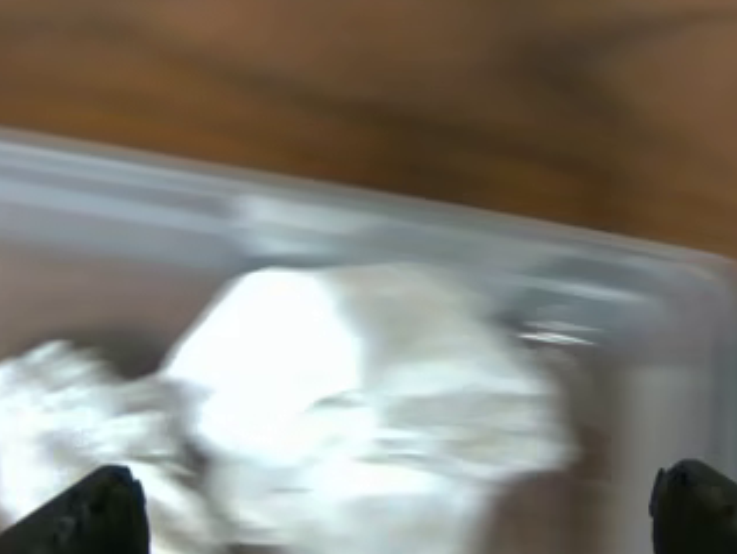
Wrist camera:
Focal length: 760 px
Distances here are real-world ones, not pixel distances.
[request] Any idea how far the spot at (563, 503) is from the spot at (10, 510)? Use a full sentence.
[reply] The 3D distance between the spot at (563, 503) and the spot at (10, 510) comes to 0.180 metres.
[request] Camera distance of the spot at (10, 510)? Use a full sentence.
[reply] The spot at (10, 510) is at a depth of 0.247 metres.
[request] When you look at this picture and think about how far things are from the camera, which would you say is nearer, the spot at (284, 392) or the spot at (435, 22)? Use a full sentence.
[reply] Between the spot at (284, 392) and the spot at (435, 22), the one closer to the camera is the spot at (284, 392).
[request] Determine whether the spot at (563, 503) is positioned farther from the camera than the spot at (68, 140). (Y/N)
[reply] N
